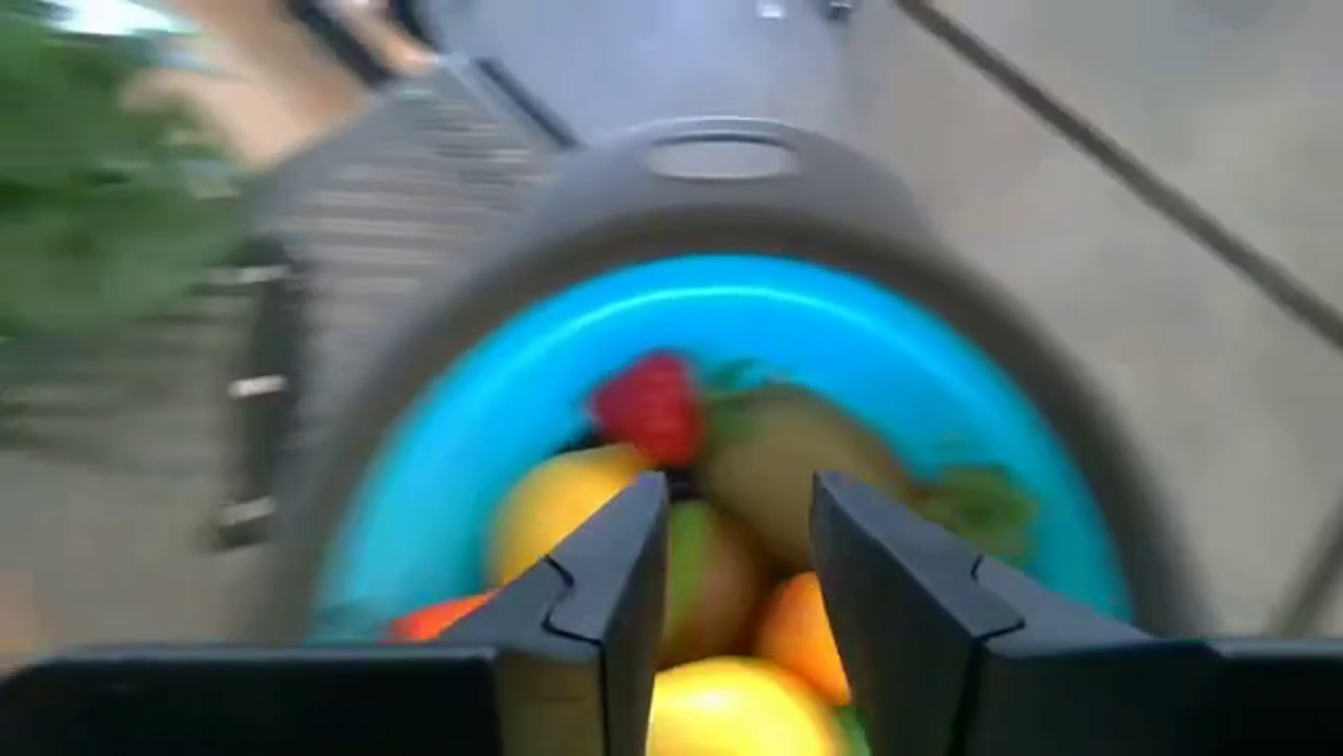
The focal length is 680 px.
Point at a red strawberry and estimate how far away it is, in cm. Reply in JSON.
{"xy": [653, 404], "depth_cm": 17.5}
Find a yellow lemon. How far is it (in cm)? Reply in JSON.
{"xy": [550, 515], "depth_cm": 17.4}
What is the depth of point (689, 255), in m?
0.17
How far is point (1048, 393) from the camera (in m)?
0.16
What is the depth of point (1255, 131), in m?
1.57
